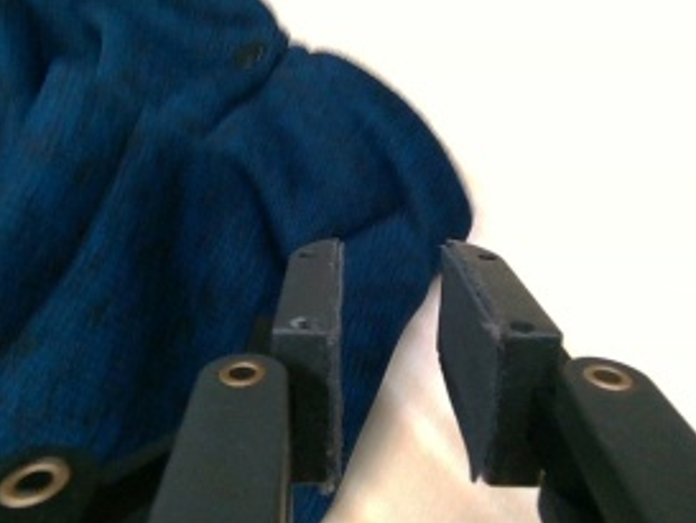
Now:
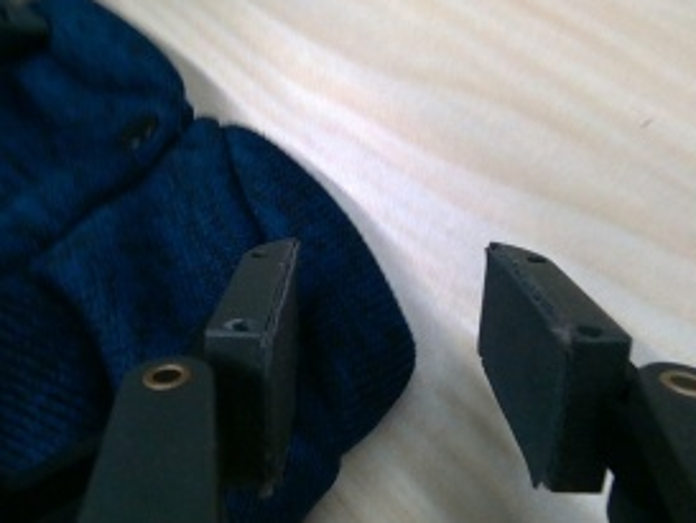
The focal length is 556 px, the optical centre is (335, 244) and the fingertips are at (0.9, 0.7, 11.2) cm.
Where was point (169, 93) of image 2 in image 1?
[269, 25]
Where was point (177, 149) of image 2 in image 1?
[282, 66]
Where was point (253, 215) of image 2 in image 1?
[352, 110]
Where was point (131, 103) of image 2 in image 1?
[238, 31]
